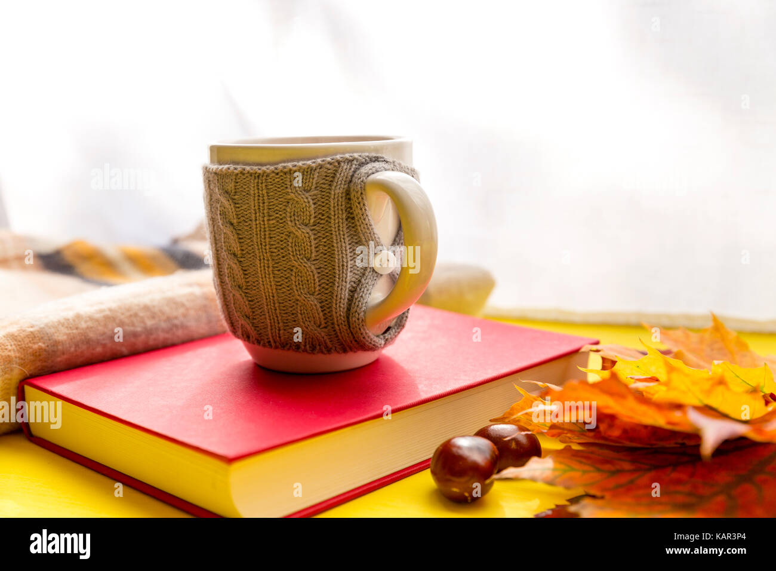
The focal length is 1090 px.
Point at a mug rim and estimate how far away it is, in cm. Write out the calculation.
Pixel: (307, 147)
Edges: (209, 152), (411, 144)
Apparent span = √((411 - 209)² + (152 - 144)²) = 202 px
Real span ≈ 8.5 cm
Distance = focal length · real span / apparent span = 1090 · 8.5 / 202 = 45.9 cm
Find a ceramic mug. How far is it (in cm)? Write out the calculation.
Pixel: (385, 222)
Edges: (338, 138), (373, 359)
Apparent span = √((373 - 338)² + (359 - 138)²) = 224 px
Real span ≈ 9.4 cm
Distance = focal length · real span / apparent span = 1090 · 9.4 / 224 = 45.7 cm
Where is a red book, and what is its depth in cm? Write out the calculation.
Pixel: (291, 418)
Edges: (35, 441), (574, 375)
Apparent span = √((574 - 35)² + (441 - 375)²) = 543 px
Real span ≈ 22.4 cm
Distance = focal length · real span / apparent span = 1090 · 22.4 / 543 = 45.0 cm
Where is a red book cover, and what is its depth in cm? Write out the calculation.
Pixel: (287, 395)
Edges: (27, 429), (594, 340)
Apparent span = √((594 - 27)² + (429 - 340)²) = 574 px
Real span ≈ 24.9 cm
Distance = focal length · real span / apparent span = 1090 · 24.9 / 574 = 47.3 cm
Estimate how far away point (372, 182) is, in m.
0.44
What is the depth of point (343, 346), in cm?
46.9
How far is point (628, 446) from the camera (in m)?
0.41
